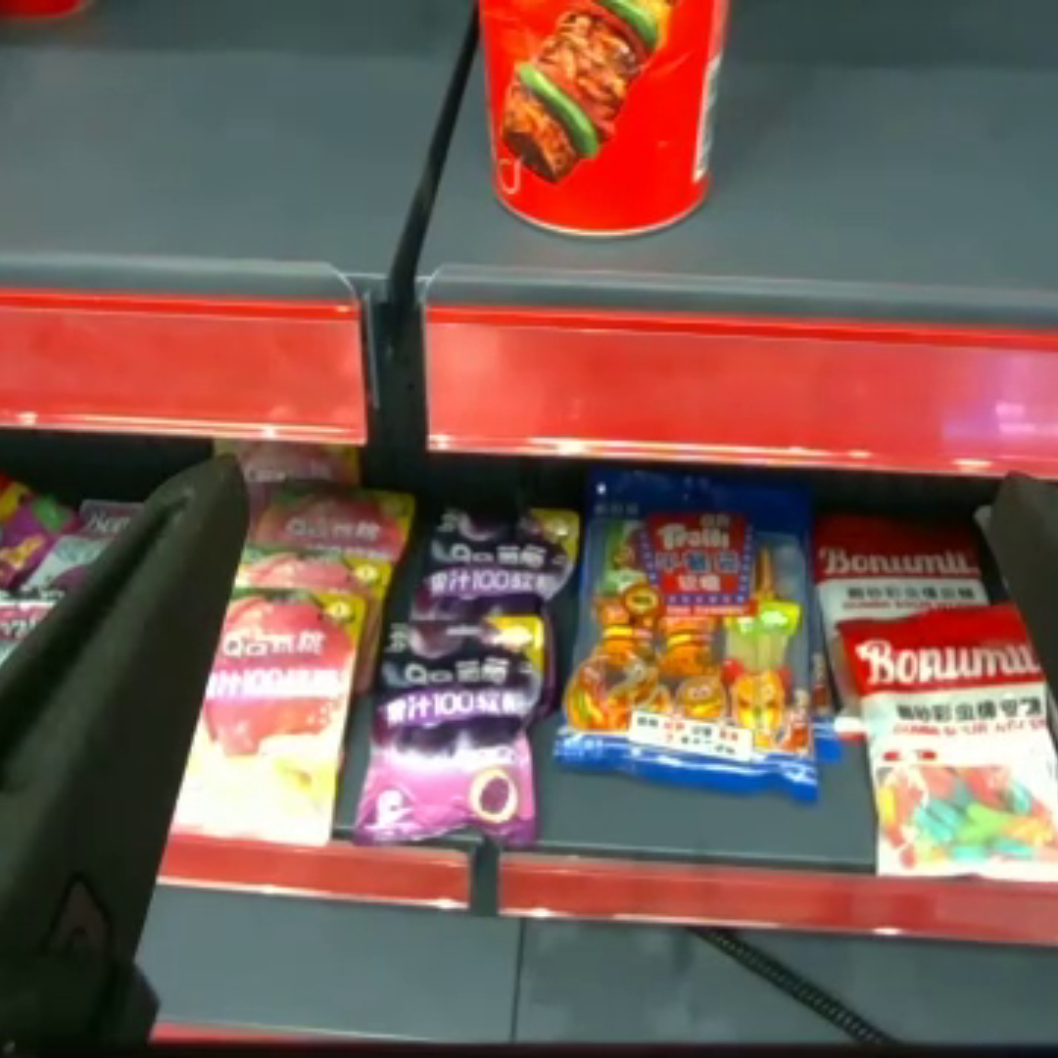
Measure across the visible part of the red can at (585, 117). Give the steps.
Physical size ≈ 5.9 cm
Opposite edges: (489, 117), (709, 117)
Size in the image = 709 - 489 = 220 px
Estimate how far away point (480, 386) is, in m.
0.261
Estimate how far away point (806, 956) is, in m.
0.910
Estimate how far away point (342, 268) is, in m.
0.263
